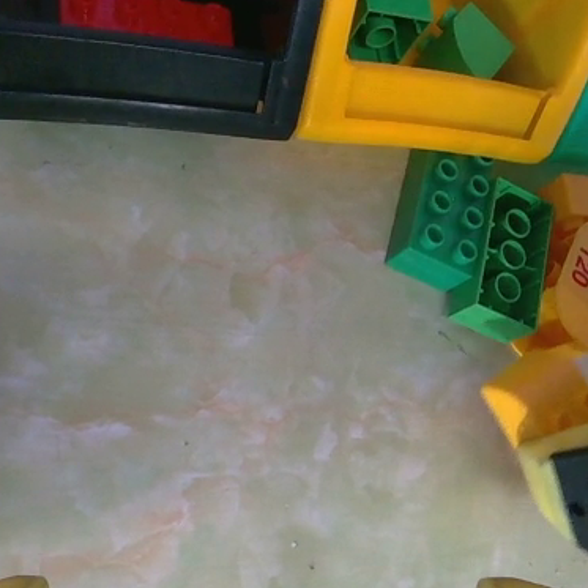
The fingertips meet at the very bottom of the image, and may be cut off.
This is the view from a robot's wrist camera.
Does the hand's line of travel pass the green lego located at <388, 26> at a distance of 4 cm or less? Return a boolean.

false

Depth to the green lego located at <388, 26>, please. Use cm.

around 25.7 cm

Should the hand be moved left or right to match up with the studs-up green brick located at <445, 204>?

right

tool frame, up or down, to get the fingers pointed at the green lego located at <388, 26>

up

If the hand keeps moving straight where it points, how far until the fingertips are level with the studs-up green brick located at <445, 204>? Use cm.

around 19.1 cm

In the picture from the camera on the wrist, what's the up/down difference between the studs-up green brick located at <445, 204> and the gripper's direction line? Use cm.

up by 1.0 cm

